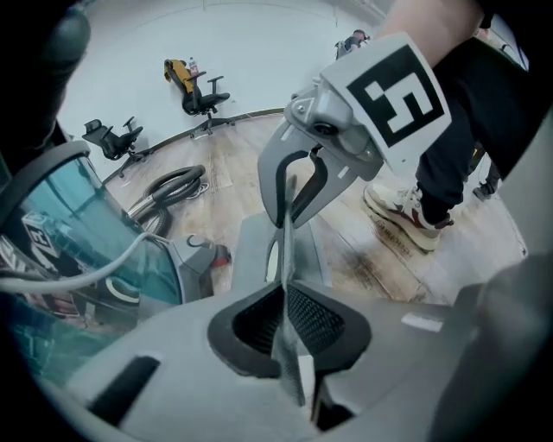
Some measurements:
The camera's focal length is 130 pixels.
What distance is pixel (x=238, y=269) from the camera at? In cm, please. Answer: 27.5
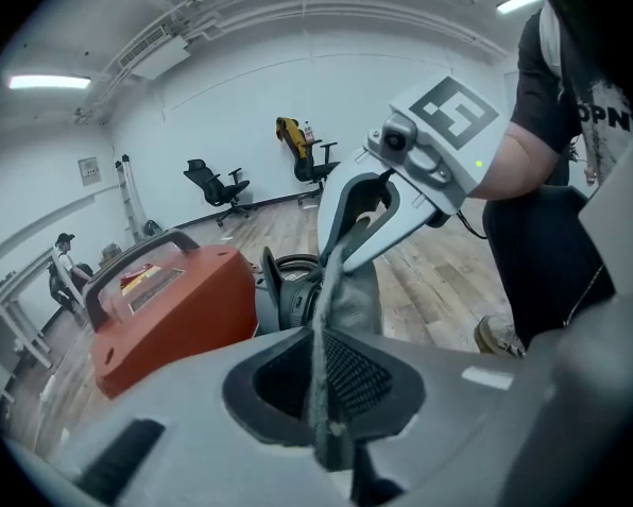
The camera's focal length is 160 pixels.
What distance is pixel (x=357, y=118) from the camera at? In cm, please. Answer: 190.0
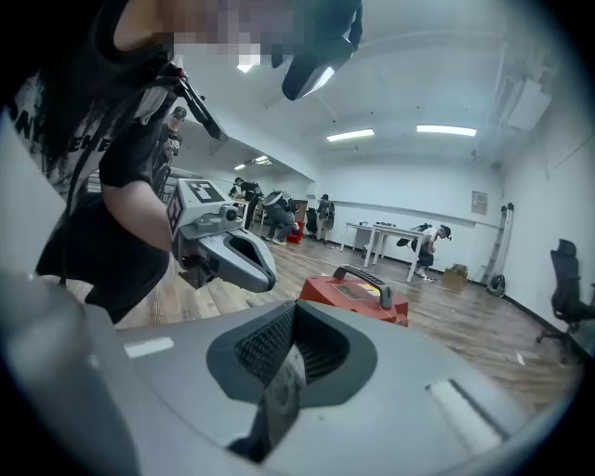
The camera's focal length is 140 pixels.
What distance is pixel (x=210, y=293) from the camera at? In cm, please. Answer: 75.9
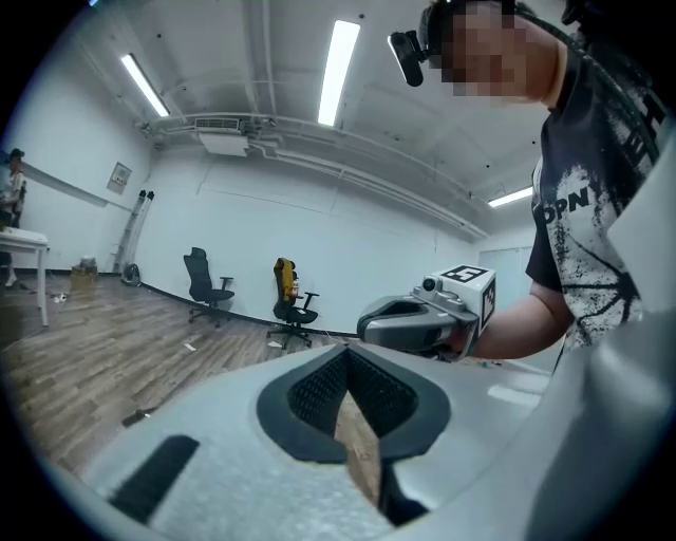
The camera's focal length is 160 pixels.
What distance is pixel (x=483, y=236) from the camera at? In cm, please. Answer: 327.0
